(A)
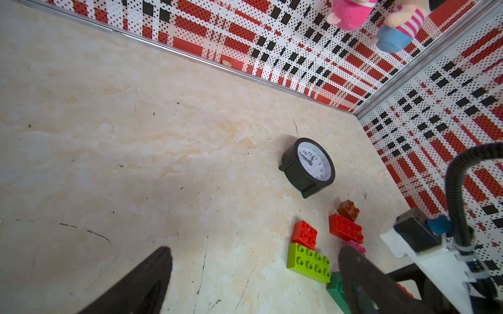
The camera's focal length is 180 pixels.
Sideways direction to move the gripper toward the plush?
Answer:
Right
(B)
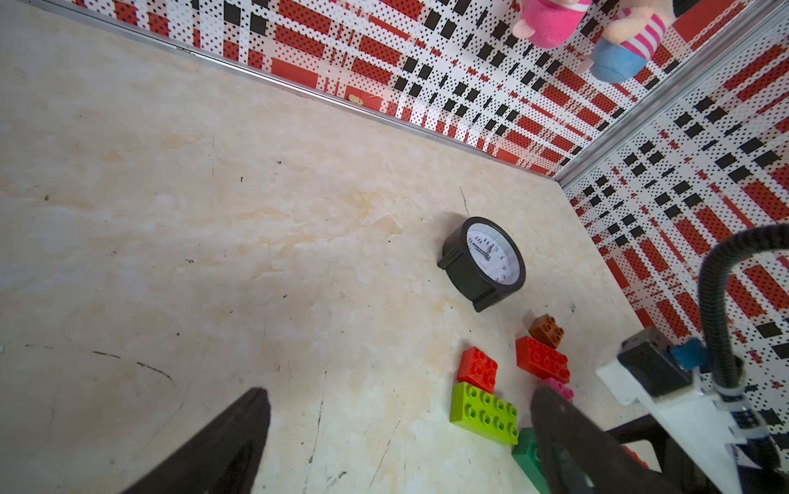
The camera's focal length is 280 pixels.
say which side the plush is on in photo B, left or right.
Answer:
Right
